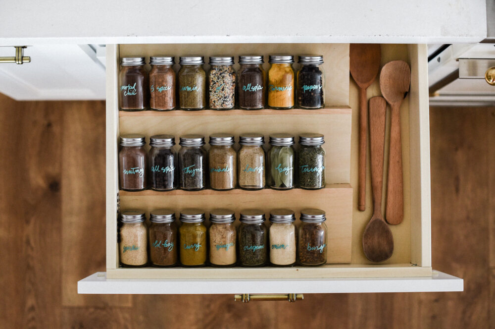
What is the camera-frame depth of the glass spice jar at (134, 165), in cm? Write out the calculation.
Edges: (133, 134), (133, 190)
True size across the view ≈ 14.8 cm
Size in the image = 190 − 134 = 56 px
Focal length ≈ 400 px
Distance = focal length × true size ÷ size in the image = 400 × 14.8 ÷ 56 = 105.7 cm
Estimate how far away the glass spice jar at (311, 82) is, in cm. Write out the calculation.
Edges: (310, 55), (310, 109)
True size across the view ≈ 14.1 cm
Size in the image = 109 − 55 = 54 px
Distance = focal length × true size ÷ size in the image = 400 × 14.1 ÷ 54 = 104.4 cm
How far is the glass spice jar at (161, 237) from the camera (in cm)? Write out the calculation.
Edges: (162, 209), (163, 266)
True size across the view ≈ 15.0 cm
Size in the image = √((163 − 162)² + (266 − 209)²) = 57 px
Distance = focal length × true size ÷ size in the image = 400 × 15.0 ÷ 57 = 105.3 cm
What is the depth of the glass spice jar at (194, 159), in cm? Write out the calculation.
Edges: (192, 134), (192, 190)
True size across the view ≈ 14.8 cm
Size in the image = 190 − 134 = 56 px
Distance = focal length × true size ÷ size in the image = 400 × 14.8 ÷ 56 = 105.7 cm
